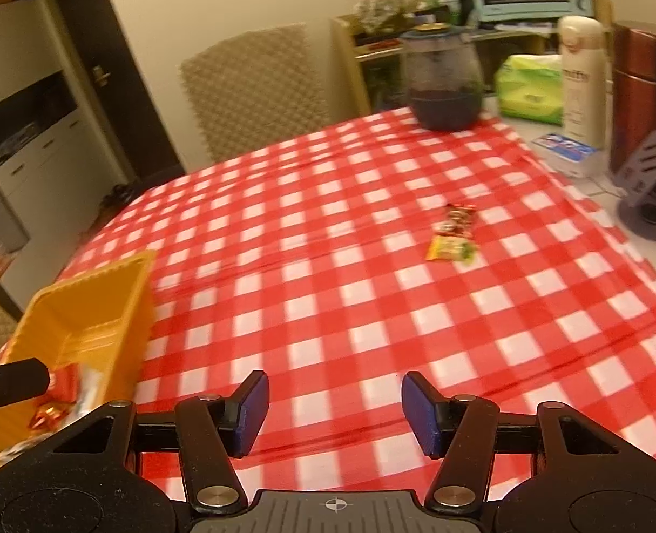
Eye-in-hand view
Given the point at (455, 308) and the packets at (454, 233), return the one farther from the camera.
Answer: The packets at (454, 233).
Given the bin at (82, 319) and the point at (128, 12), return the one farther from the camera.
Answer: The point at (128, 12).
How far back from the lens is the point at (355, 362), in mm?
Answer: 317 mm.
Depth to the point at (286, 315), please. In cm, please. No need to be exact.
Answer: 38 cm.
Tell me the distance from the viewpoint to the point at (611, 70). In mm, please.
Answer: 350 mm.
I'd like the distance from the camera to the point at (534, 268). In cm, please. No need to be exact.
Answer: 34 cm.
